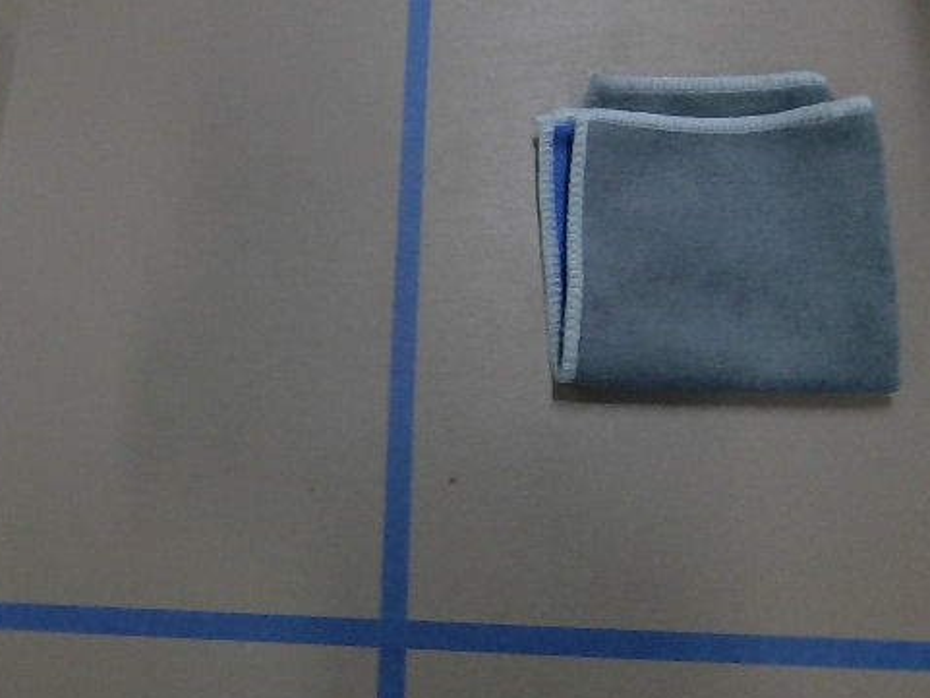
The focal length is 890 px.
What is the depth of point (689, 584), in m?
0.320
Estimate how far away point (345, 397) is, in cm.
35.1
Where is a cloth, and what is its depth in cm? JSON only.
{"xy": [718, 252], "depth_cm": 34.4}
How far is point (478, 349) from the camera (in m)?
0.353
